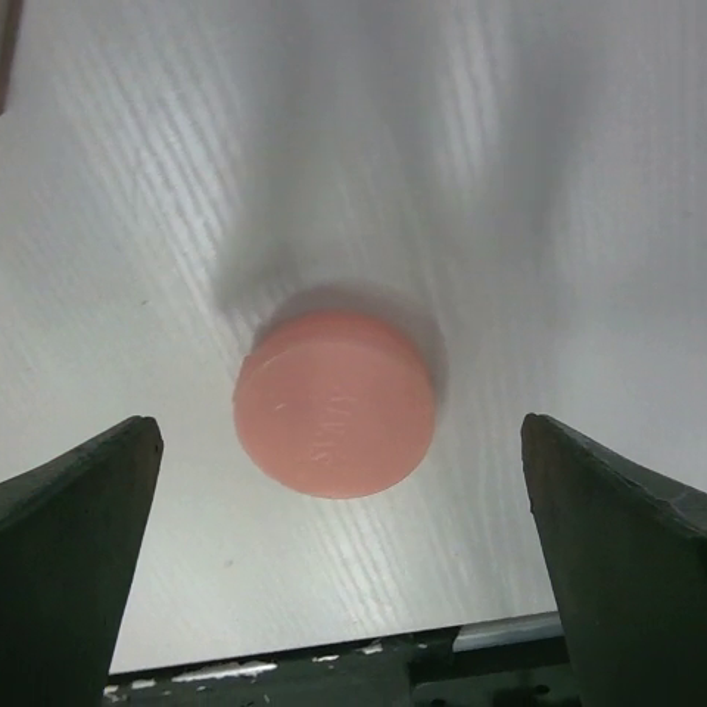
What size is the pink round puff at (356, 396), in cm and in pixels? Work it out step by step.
Actual size ~ 5.5 cm
Edge pixels: (234, 392), (438, 399)
Apparent size = sqrt((438 - 234)**2 + (399 - 392)**2) = 204 px
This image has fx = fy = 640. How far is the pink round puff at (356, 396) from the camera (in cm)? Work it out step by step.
Depth = focal length * actual size / apparent size = 640 * 5.5 / 204 = 17.3 cm
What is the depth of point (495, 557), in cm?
21.8
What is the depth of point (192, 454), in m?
0.20
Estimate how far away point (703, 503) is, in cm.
9.2
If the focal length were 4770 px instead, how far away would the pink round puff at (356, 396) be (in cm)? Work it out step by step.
Depth = focal length * actual size / apparent size = 4770 * 5.5 / 204 = 128.6 cm
